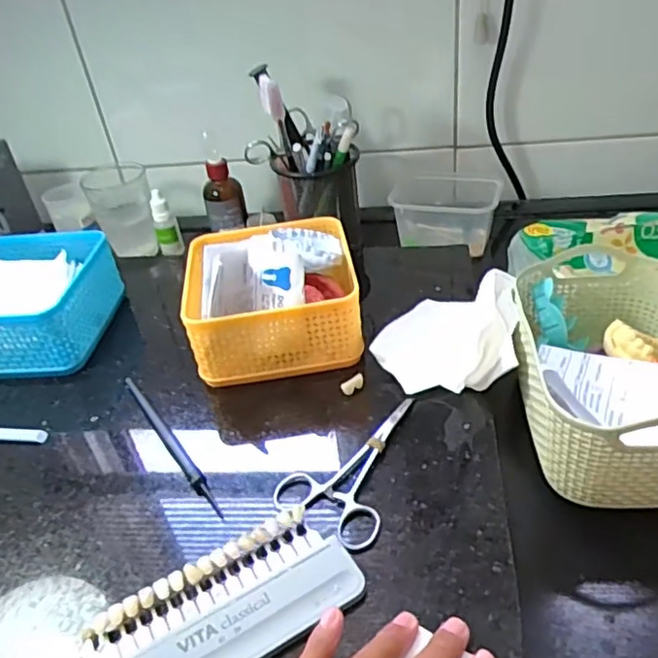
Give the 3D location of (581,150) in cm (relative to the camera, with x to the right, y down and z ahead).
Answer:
(28.0, -19.7, 68.3)

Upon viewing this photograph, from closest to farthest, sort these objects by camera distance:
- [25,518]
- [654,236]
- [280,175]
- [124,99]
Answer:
[25,518] < [654,236] < [280,175] < [124,99]

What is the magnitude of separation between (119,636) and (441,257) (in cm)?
41.6

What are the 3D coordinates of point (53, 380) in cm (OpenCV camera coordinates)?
(-22.9, 4.3, 51.2)

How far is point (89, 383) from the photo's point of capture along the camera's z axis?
19.87 inches

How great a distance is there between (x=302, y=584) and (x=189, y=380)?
19.8 cm

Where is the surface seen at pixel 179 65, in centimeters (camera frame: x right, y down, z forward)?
(-20.1, -35.3, 82.5)

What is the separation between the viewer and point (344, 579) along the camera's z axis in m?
0.331

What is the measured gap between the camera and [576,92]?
0.658 meters

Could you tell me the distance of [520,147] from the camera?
0.676 metres

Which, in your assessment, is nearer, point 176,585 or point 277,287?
point 176,585

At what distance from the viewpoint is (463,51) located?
624 millimetres

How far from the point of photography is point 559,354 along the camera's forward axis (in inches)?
15.74

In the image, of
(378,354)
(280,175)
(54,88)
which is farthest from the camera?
(54,88)

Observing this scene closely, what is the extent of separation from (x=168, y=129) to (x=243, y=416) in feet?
1.693

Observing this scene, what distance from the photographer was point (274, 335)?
0.448m

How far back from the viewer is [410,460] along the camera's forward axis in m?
0.397

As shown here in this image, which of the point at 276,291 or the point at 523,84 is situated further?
the point at 523,84

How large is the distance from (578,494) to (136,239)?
20.47 inches

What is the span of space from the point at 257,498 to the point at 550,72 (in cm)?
53.3

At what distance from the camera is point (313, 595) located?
326 mm

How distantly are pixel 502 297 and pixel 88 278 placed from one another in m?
0.336

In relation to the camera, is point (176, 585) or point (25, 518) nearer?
point (176, 585)
